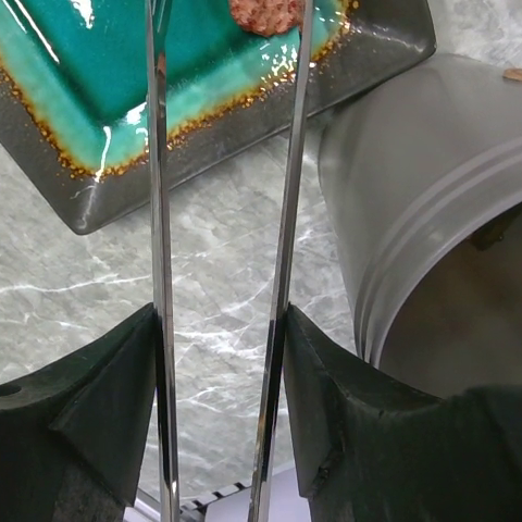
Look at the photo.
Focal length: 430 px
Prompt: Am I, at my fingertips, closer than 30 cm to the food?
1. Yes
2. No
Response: 1. Yes

